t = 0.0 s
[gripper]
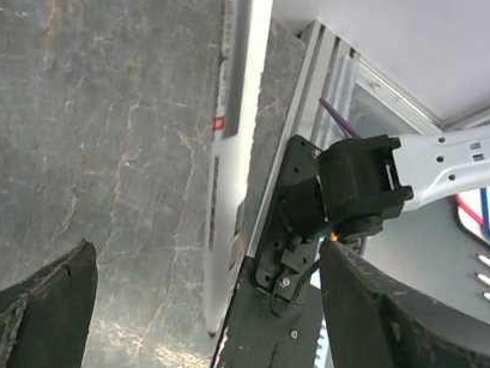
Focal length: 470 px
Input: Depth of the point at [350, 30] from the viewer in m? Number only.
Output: 0.69
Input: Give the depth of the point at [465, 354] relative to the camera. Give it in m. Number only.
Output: 0.07
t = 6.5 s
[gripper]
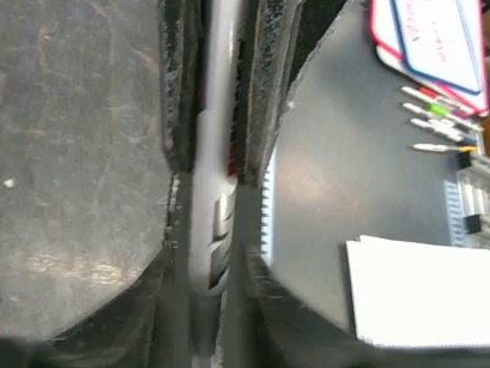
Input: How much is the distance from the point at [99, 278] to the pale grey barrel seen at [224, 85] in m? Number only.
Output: 0.35
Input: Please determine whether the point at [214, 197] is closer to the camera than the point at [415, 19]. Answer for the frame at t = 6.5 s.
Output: Yes
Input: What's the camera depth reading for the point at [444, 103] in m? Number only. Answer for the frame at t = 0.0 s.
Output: 0.76
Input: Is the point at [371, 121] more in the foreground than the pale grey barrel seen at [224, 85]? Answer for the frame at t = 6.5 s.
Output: No
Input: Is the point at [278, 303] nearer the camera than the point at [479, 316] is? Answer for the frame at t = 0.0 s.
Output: Yes
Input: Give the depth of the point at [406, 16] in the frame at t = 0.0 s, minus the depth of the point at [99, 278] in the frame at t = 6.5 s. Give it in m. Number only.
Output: 0.24
